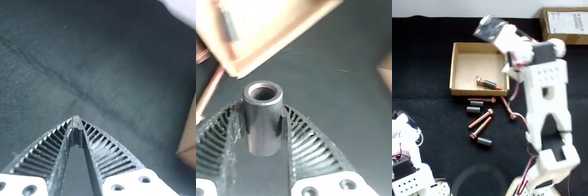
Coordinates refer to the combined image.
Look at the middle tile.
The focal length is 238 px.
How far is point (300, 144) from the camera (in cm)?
9.9
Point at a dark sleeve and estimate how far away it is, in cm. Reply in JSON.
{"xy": [261, 118], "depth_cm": 11.4}
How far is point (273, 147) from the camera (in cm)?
13.0
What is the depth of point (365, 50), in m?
0.371
